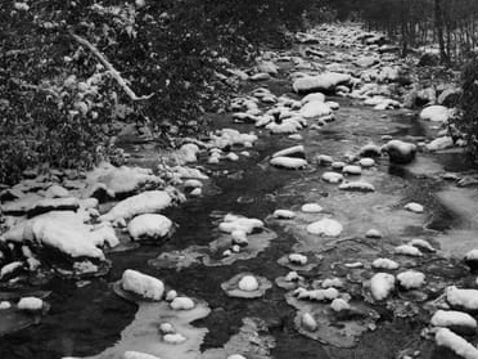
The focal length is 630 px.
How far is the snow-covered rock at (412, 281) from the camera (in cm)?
628.1
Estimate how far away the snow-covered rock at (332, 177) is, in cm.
997.3
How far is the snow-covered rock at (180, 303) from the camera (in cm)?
589.1
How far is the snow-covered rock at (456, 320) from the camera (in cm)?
542.6
